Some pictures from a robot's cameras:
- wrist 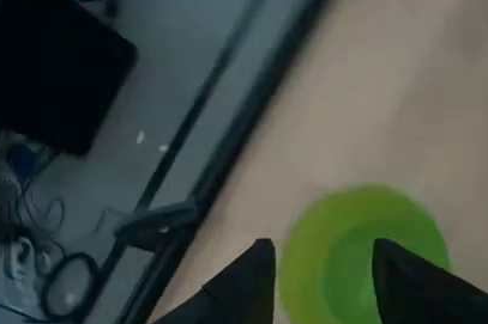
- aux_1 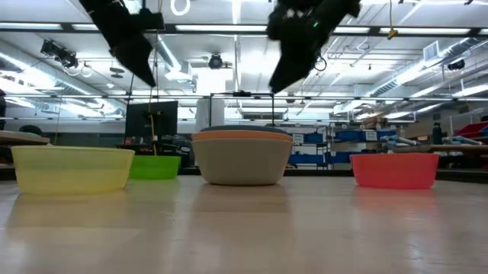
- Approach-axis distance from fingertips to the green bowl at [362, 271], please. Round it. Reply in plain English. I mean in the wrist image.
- Around 0.15 m forward.
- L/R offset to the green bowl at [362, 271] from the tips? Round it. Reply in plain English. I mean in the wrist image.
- Maybe 0.04 m to the right.
